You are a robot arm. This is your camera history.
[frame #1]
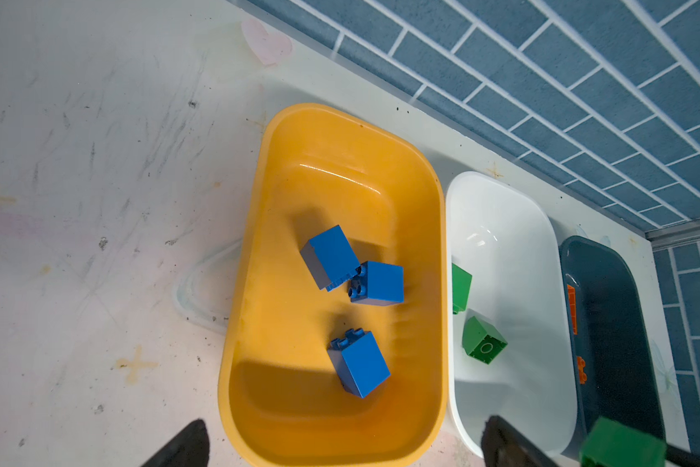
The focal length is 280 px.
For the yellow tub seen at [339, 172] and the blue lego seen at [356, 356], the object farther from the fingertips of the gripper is the yellow tub.
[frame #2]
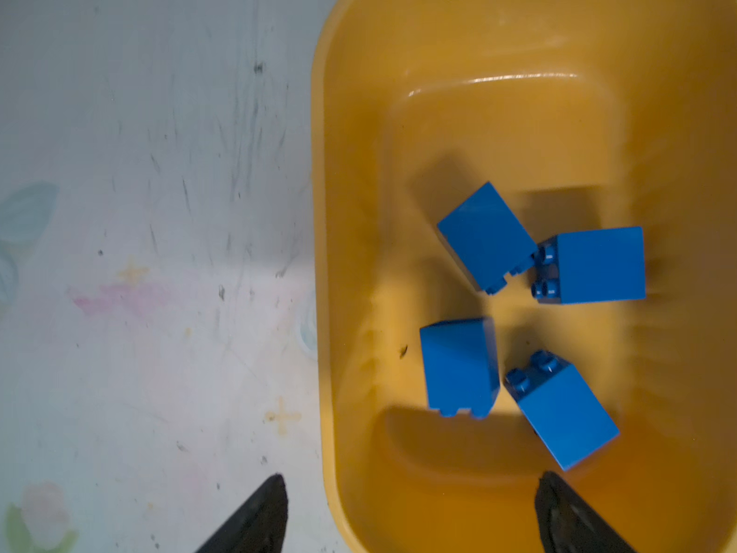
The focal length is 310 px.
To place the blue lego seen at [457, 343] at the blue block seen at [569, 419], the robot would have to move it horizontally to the right in the image.
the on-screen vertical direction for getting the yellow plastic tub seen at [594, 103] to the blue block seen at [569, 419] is down
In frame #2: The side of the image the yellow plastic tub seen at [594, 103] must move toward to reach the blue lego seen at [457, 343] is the left.
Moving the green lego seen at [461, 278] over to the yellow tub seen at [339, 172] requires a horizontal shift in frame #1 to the left.
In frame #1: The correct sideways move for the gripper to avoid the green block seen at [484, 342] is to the left.
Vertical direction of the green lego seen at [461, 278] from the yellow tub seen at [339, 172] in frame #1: down
